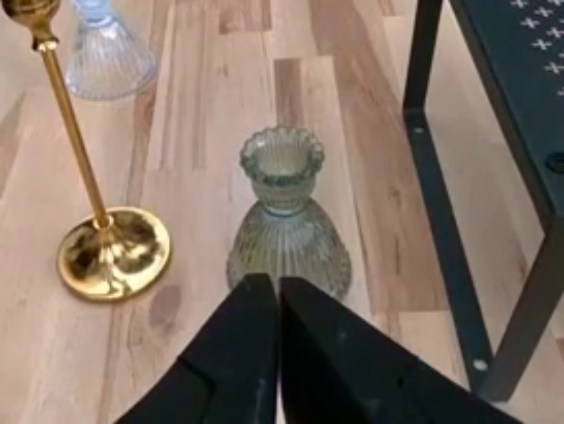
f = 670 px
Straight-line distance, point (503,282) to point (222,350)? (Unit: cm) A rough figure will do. 32
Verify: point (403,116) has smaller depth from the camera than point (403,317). No
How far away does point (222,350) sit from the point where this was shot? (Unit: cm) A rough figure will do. 8
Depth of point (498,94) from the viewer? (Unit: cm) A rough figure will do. 27
